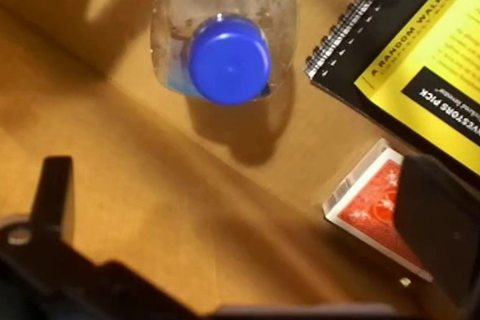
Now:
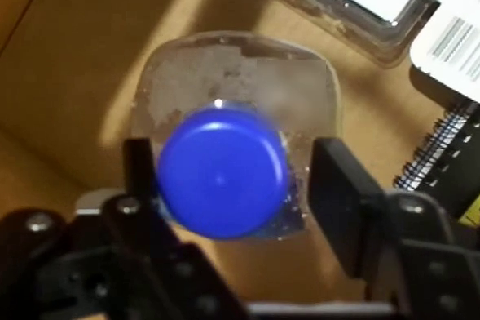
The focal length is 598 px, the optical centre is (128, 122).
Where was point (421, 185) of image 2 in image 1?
[333, 54]
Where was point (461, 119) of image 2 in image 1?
[366, 4]
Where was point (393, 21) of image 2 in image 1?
out of view
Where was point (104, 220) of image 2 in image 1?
on the gripper
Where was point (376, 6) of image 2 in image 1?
out of view
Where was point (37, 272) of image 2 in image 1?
on the gripper
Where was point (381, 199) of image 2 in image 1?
on the gripper
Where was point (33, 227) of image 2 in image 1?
on the gripper
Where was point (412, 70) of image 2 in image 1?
out of view
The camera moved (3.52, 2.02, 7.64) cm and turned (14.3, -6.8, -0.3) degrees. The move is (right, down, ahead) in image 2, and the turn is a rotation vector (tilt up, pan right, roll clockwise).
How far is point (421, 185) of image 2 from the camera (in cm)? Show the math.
In image 1: (333, 54)
Lens distortion: small
Corrected for the turn = (333, 54) rotated by (-14.3, 6.8, 0.3) degrees = (417, 206)
Parallax in y = 206 − 185 = 21 px
Pixels from centre = 206 − 122 = 84 px
Depth = (focal length × move down − pixels from centre × move ahead) ÷ parallax = (598 × 2.02 − 84 × 7.64) ÷ 21 = (1207.96 − 641.76) ÷ 21 = 566.2 ÷ 21 = 27.0 cm
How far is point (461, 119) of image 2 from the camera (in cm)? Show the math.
In image 1: (366, 4)
Lens distortion: small
Corrected for the turn = (366, 4) rotated by (-14.3, 6.8, 0.3) degrees = (448, 154)
Parallax in y = 154 − 119 = 35 px
Pixels from centre = 154 − 122 = 32 px
Depth = (focal length × move down − pixels from centre × move ahead) ÷ parallax = (598 × 2.02 − 32 × 7.64) ÷ 35 = (1207.96 − 244.48) ÷ 35 = 963.48 ÷ 35 = 27.5 cm
